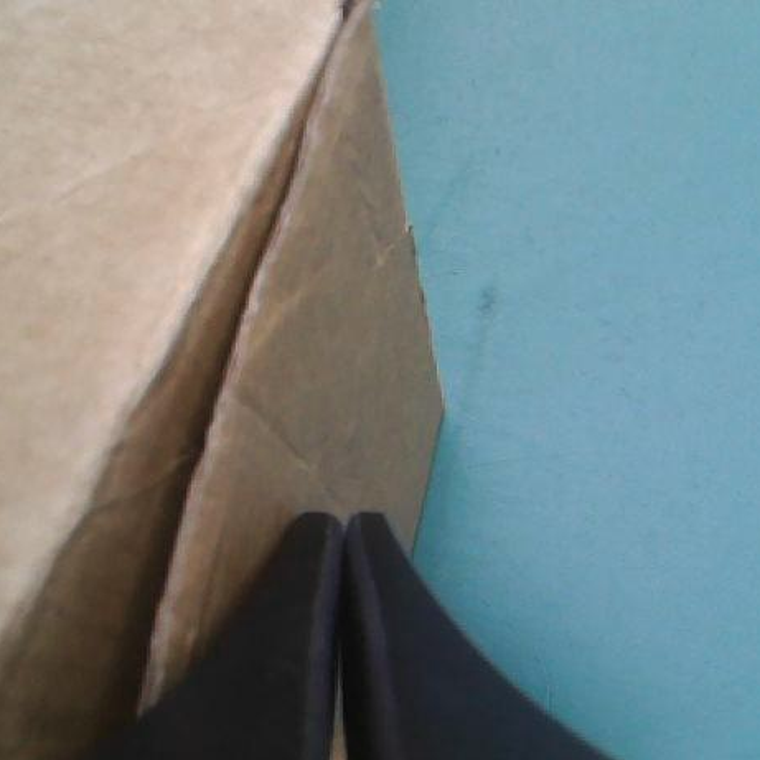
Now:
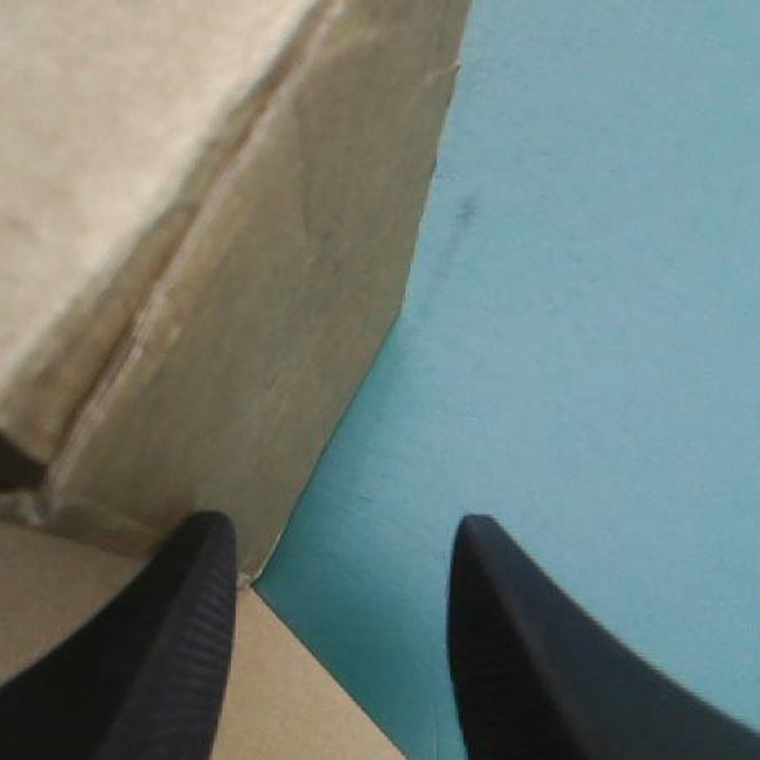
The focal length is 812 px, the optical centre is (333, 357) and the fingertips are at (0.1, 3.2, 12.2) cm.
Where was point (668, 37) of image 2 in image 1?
[651, 84]
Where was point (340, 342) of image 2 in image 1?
[383, 485]
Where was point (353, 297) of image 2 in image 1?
[381, 447]
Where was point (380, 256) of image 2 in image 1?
[395, 399]
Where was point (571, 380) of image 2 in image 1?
[625, 446]
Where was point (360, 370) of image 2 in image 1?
[418, 486]
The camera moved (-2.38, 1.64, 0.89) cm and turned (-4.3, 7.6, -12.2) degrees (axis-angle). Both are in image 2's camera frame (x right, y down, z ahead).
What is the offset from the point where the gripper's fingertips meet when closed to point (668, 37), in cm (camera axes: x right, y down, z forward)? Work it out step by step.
In image 1: (651, 84)
Lens distortion: small
Without the rotation = (651, 84) rotated by (4.3, -7.6, 12.2) degrees = (594, 91)
Shift in x = 594 − 668 = -74 px
Pixels from centre = 594 − 333 = 261 px
Depth = (focal length × move right − pixels from centre × move ahead) ÷ shift = (812 × (-2.38) − 261 × 0.89) ÷ (-74) = (-1932.56 − 232.29) ÷ (-74) = -2164.85 ÷ (-74) = 29.3 cm
Right of the camera ≈ 11.9 cm
Down from the camera ≈ -11.4 cm
Offset = (right, down, depth) − fingertips = (11.9, -11.4, 29.3) − (0.1, 3.2, 12.2) = (11.8, -14.6, 17.1) cm
If I closed now, would that point be between the fingertips? no
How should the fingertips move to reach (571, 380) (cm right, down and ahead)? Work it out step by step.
In image 1: (625, 446)
Lens distortion: small
Without the rotation = (625, 446) rotated by (4.3, -7.6, 12.2) degrees = (490, 429)
Shift in x = 490 − 571 = -81 px
Pixels from centre = 490 − 333 = 157 px
Depth = (focal length × move right − pixels from centre × move ahead) ÷ shift = (812 × (-2.38) − 157 × 0.89) ÷ (-81) = (-1932.56 − 139.73) ÷ (-81) = -2072.29 ÷ (-81) = 25.6 cm
Right of the camera = (x − centre x) × depth ÷ focal length = (571 − 333) × 25.6 ÷ 812 = 7.5 cm
Down from the camera = (y − centre y) × depth ÷ focal length = (380 − 357) × 25.6 ÷ 812 = 0.7 cm
Offset = (right, down, depth) − fingertips = (7.5, 0.7, 25.6) − (0.1, 3.2, 12.2) = (7.4, -2.5, 13.4) cm
If I closed now, would that point be between the fingertips? no
